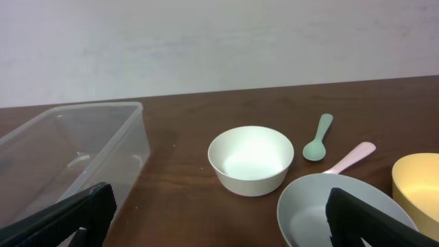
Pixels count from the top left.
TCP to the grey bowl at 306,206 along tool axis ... 13 centimeters
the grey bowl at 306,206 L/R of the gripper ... right
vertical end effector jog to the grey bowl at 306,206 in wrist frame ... down 13 centimeters
